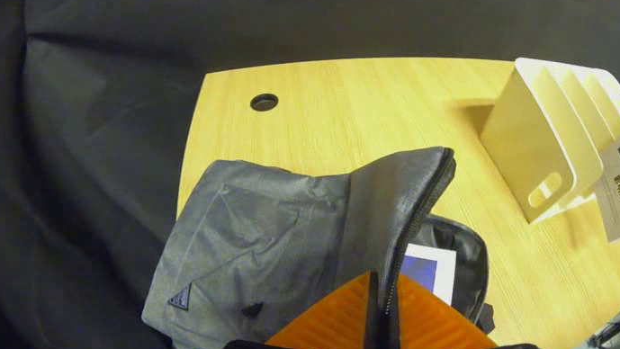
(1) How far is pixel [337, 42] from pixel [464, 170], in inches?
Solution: Somewhere around 17.1 in.
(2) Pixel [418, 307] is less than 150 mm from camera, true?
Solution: yes
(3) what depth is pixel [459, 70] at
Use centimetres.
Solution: The depth is 65.4 cm.
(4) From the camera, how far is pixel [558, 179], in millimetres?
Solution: 308 mm, roughly.
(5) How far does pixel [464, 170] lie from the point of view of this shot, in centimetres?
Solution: The camera is 46.2 cm from pixel [464, 170].
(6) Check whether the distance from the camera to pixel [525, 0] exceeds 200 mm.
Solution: yes
